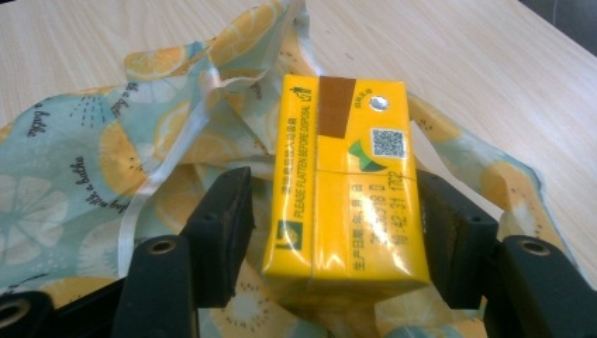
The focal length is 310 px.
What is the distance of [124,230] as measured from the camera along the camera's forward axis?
161 mm

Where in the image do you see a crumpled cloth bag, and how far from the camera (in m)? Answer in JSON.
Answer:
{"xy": [106, 162], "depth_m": 0.156}

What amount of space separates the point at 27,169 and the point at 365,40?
0.844 ft

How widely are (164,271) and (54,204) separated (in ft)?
0.421

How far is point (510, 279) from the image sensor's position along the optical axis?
60 millimetres

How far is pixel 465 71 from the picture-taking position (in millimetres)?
265

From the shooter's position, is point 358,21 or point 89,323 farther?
point 358,21

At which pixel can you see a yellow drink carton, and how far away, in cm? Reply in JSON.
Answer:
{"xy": [345, 183], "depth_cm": 8.0}

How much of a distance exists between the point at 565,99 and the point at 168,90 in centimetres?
31.1

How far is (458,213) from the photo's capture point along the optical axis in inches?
2.89

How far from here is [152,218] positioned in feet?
0.573

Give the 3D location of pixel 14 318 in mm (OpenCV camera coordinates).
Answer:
(-48, 25, 51)

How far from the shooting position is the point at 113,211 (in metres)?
0.157

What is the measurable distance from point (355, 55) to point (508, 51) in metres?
0.146

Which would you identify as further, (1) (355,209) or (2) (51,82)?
(2) (51,82)

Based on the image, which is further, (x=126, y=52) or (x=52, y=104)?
(x=126, y=52)

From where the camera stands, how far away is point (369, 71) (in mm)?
258

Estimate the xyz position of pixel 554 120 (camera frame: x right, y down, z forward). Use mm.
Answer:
(207, -39, 245)

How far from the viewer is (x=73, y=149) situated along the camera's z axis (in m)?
0.150
